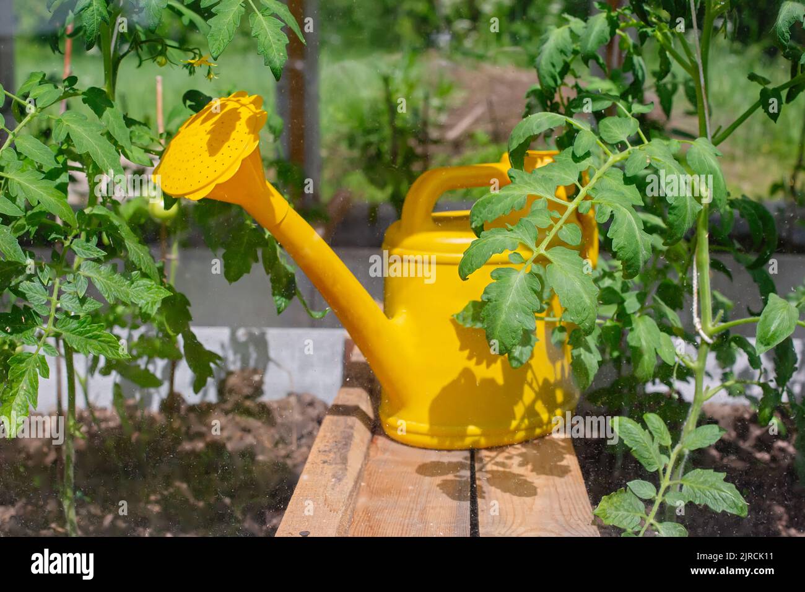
Let me know the depth of the watering can spout.
[A] 4 ft [B] 2 ft
Answer: [A]
